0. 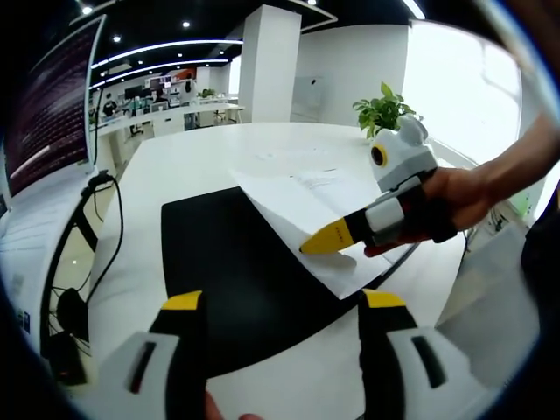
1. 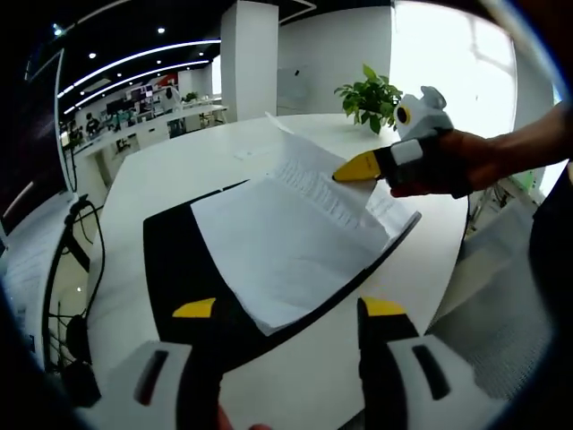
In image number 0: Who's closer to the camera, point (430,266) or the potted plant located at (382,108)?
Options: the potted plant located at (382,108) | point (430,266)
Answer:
point (430,266)
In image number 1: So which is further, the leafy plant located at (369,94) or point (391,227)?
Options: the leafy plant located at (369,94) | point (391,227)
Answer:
the leafy plant located at (369,94)
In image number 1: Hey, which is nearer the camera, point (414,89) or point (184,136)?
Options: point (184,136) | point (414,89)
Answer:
point (184,136)
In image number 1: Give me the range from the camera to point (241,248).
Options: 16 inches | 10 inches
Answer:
10 inches
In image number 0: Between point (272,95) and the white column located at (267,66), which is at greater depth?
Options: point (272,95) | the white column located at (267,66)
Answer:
point (272,95)
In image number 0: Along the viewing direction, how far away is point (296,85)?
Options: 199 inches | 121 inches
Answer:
121 inches
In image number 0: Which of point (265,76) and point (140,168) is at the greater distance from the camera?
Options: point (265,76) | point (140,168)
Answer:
point (265,76)
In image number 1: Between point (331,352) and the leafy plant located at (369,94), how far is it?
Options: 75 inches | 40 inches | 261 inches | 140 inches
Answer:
40 inches
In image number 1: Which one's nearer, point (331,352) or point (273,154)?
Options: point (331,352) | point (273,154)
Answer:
point (331,352)
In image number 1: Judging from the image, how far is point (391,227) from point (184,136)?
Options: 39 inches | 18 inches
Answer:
39 inches
